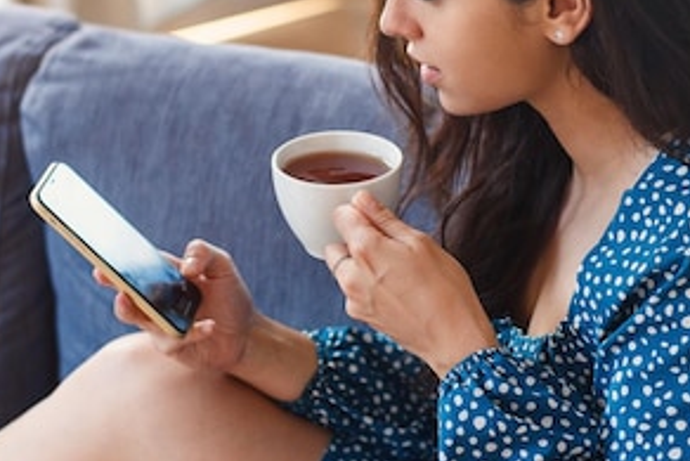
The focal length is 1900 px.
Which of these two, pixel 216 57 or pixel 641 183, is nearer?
pixel 641 183

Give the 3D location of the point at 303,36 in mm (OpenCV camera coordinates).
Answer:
(-89, -417, 4077)

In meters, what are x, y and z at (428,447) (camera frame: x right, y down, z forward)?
(0.07, 0.19, 1.67)

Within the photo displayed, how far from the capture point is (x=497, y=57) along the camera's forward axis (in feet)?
4.68

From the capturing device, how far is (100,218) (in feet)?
5.10

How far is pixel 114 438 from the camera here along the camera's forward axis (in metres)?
1.66

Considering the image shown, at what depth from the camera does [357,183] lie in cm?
146

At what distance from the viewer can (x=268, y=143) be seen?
72.1 inches

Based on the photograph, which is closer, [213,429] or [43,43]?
[213,429]

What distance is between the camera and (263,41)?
13.3 feet

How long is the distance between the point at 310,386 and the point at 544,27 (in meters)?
0.42

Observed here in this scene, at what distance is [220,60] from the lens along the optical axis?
1.89m

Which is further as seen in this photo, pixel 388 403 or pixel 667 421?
pixel 388 403

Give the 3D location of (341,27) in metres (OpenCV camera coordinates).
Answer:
(-0.01, -0.44, 4.13)

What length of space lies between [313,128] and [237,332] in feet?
0.87

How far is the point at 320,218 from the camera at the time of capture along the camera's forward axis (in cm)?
147

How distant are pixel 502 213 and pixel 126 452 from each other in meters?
0.38

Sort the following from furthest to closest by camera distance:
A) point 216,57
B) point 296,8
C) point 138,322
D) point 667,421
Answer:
point 296,8 > point 216,57 > point 138,322 > point 667,421

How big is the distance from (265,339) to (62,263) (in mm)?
361

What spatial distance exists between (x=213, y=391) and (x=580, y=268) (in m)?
0.35

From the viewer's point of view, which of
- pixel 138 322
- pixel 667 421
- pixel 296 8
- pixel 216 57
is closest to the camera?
pixel 667 421

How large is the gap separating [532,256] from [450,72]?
270 mm

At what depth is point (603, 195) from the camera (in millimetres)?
1535
